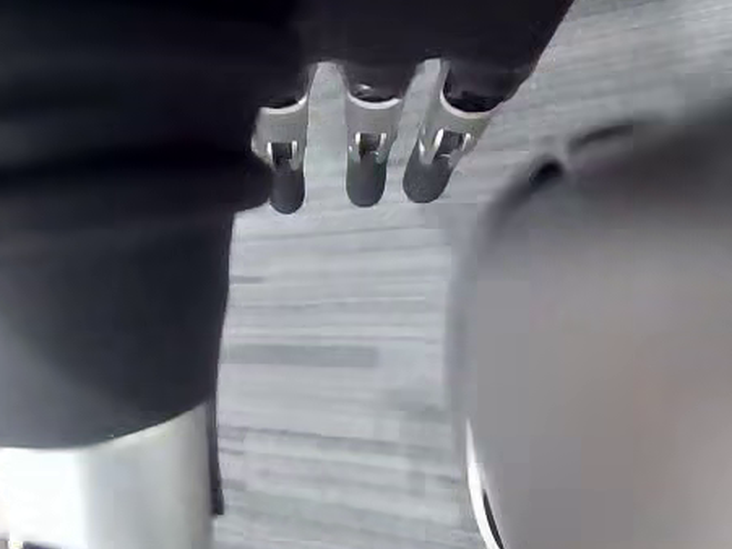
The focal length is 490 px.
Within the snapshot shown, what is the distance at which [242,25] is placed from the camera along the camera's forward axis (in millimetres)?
51

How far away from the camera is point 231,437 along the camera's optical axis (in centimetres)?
73.0

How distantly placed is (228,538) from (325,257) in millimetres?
476

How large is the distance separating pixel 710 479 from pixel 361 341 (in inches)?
21.01

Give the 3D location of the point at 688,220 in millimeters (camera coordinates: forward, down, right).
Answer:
(161, -15, 95)

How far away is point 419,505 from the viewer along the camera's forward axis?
0.623 metres

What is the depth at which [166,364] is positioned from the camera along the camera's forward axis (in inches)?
2.07

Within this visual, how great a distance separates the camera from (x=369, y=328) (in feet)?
2.137

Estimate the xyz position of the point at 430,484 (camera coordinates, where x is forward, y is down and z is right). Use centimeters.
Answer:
(61.8, 26.9, 8.2)

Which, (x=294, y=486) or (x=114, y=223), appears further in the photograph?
(x=294, y=486)

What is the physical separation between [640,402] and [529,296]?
52 mm

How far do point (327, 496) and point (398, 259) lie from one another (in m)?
0.347

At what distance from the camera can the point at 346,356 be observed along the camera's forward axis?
0.662m

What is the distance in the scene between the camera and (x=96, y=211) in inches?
1.73

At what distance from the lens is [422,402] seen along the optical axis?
2.046ft

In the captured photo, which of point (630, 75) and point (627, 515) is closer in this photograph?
point (627, 515)

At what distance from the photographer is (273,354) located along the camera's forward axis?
704mm

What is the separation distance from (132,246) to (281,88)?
0.026 meters

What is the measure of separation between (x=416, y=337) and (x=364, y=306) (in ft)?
0.261

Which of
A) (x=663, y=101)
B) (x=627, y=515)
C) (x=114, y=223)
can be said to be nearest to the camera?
(x=114, y=223)

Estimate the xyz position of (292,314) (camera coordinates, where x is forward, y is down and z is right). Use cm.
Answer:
(69.3, 5.7, -10.5)

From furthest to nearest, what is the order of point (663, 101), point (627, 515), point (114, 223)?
point (663, 101) → point (627, 515) → point (114, 223)
